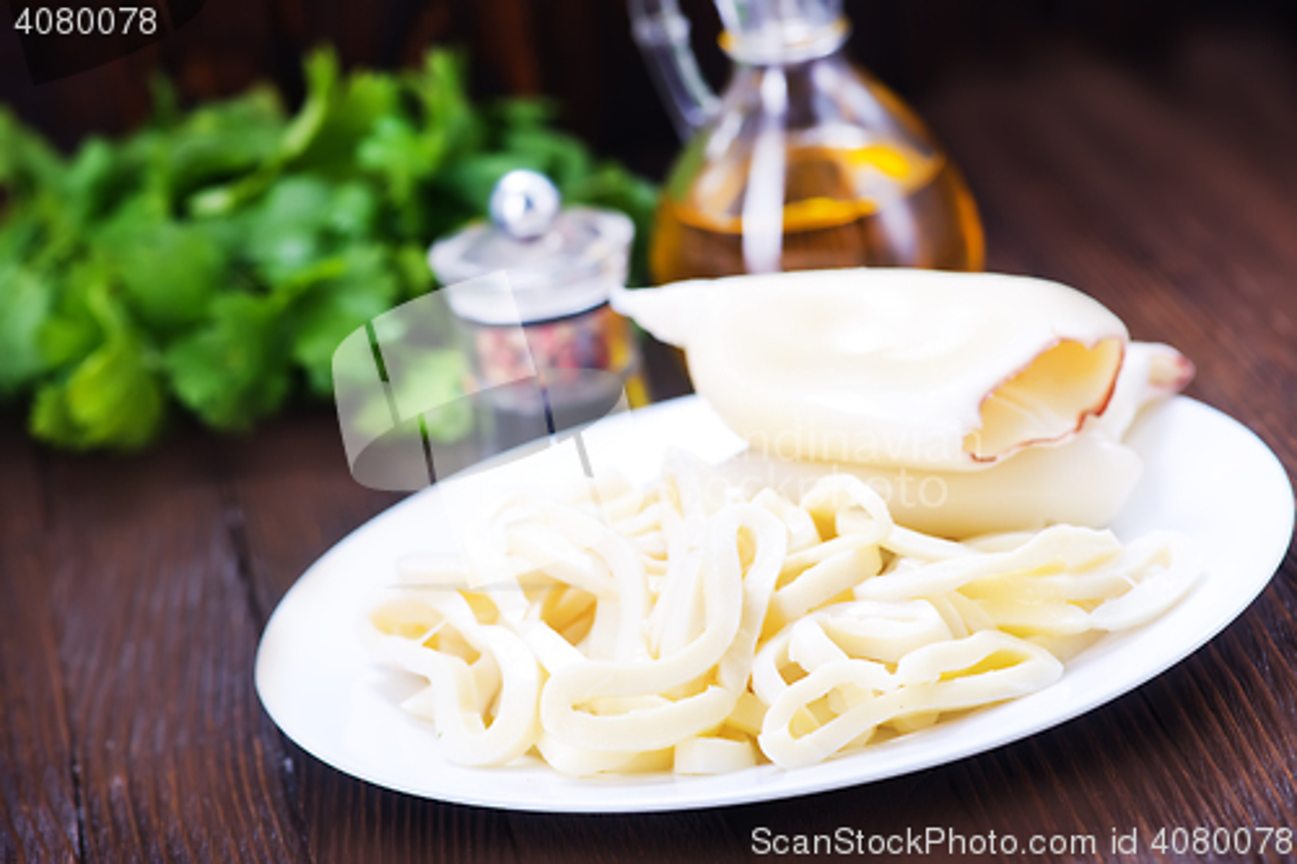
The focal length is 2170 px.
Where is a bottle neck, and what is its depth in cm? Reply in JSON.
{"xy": [787, 42], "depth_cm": 71.5}
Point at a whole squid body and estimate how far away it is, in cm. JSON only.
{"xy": [919, 390], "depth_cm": 56.6}
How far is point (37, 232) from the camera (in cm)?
85.0
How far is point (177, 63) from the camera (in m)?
0.953
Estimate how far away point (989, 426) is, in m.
0.566
